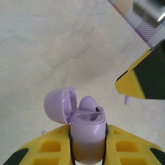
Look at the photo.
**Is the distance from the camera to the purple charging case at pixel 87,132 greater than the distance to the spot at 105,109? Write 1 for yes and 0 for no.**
0

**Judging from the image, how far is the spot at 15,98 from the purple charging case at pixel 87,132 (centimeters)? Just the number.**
19.3

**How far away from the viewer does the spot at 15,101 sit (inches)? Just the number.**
8.7

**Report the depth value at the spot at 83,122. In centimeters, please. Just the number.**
6.8

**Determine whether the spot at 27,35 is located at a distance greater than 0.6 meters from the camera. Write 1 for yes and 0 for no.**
0

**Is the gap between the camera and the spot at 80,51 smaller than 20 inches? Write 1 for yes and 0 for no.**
1

